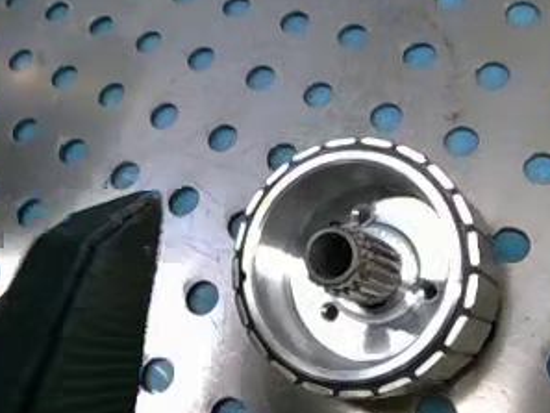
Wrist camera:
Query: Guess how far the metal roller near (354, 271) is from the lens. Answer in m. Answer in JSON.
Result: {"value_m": 0.11}
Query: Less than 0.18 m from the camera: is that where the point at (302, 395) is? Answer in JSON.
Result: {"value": true}
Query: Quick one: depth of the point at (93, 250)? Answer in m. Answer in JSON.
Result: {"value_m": 0.08}
